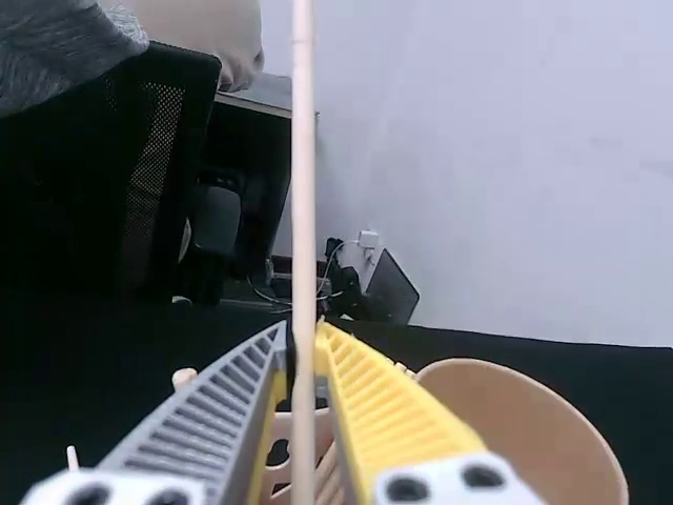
**Question:** Checking: how far is the spot at pixel 457,161 from my camera right now? In metres, please. Answer in JSON.
**Answer:** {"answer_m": 1.083}

**Question:** Looking at this photo, is the spot at pixel 155,374 or the spot at pixel 272,149 farther from where the picture was taken? Answer in JSON.
**Answer:** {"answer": "spot at pixel 272,149"}

**Question:** Answer this for the image: the spot at pixel 419,271 closer to the camera than the spot at pixel 492,394? Answer in JSON.
**Answer:** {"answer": false}

**Question:** Find the distance between the spot at pixel 429,312 and the camera. In metres, please. Answer in JSON.
**Answer:** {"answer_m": 1.120}

**Question:** Report the depth value at the spot at pixel 87,93. In metres, please. Answer in JSON.
**Answer:** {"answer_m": 0.428}

**Question:** Please estimate how far the spot at pixel 457,161 lies from the spot at pixel 419,271. In metres, please. Answer in JSON.
**Answer:** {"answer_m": 0.281}

